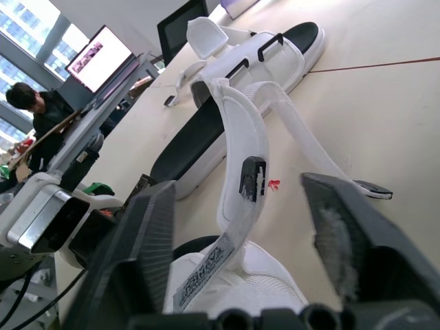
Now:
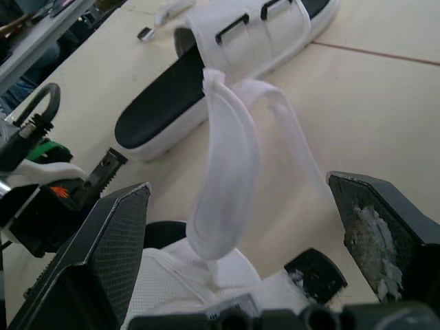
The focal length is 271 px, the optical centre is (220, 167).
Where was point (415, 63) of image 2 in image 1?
[401, 65]
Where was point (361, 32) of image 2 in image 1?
[349, 54]
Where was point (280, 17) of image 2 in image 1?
[275, 57]
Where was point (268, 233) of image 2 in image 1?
[294, 233]
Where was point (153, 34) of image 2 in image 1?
[176, 98]
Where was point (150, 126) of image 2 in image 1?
[180, 165]
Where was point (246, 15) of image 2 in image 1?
[245, 60]
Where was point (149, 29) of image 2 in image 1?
[173, 96]
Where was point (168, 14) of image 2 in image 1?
[184, 76]
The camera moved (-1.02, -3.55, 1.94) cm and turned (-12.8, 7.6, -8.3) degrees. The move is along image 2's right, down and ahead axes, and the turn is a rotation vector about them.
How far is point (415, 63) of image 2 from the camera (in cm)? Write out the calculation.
Same point in image 1: (401, 65)
Lens distortion: small
With the camera's turn undone = (401, 65) rotated by (12.8, -7.6, 8.3) degrees = (385, 27)
Parallax in y = 27 − 63 = -36 px
Pixels from centre = 27 − 167 = -140 px
Depth = (focal length × move down − pixels from centre × move ahead) ÷ parallax = (271 × (-3.55) − (-140) × 1.94) ÷ (-36) = (-962.05 − (-271.6)) ÷ (-36) = -690.45 ÷ (-36) = 19.2 cm
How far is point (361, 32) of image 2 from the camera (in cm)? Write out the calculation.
Same point in image 1: (349, 54)
Lens distortion: small
With the camera's turn undone = (349, 54) rotated by (12.8, -7.6, 8.3) degrees = (339, 4)
Parallax in y = 4 − 32 = -28 px
Pixels from centre = 4 − 167 = -163 px
Depth = (focal length × move down − pixels from centre × move ahead) ÷ parallax = (271 × (-3.55) − (-163) × 1.94) ÷ (-28) = (-962.05 − (-316.22)) ÷ (-28) = -645.83 ÷ (-28) = 23.1 cm
